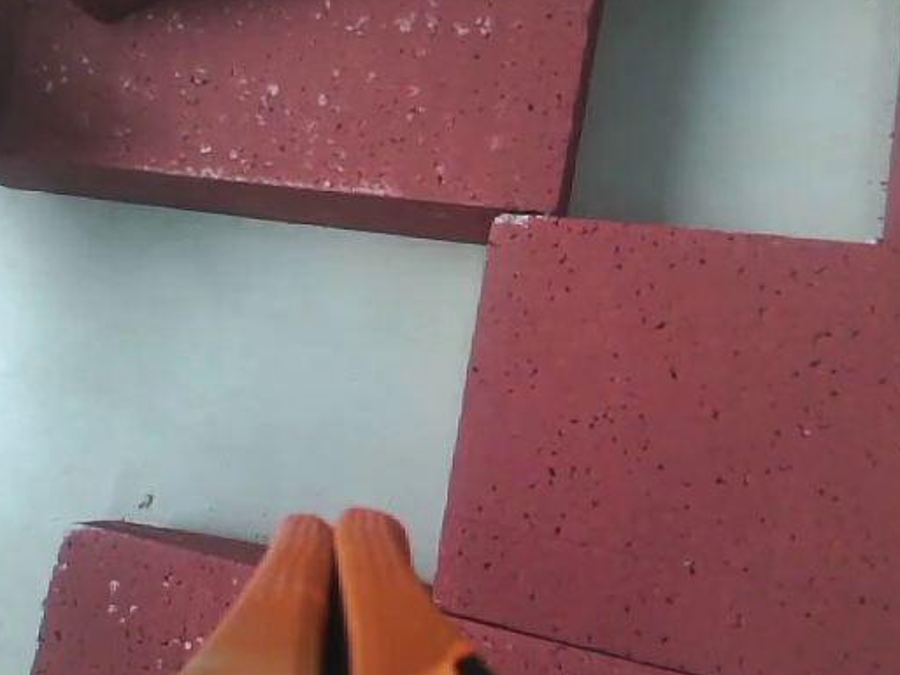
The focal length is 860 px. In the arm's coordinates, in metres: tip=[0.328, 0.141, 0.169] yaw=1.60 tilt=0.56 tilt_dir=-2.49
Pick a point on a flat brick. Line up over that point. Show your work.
Flat brick: pixel (678, 439)
Spot straight below the gripper: (495, 500)
Offset right in the image: about 0.049 m
Offset up in the image: about 0.019 m
Image right, in the arm's axes = (cos(yaw), sin(yaw)) = (cos(1.60), sin(1.60)) = (-0.029, 1.000)
Image up, in the arm's axes = (-sin(yaw), cos(yaw)) = (-1.000, -0.029)
Move = offset right * image right + offset up * image up = 0.049 * (-0.029, 1.000) + 0.019 * (-1.000, -0.029) = (-0.020, 0.048) m
New position = tip + move = (0.328, 0.141) + (-0.020, 0.048) = (0.308, 0.189) m
Length of the move = sqrt((-0.020)^2 + 0.048^2) = 0.052 m
Lined up before moving (within 0.02 m)? 0.052 >= 0.02, so no
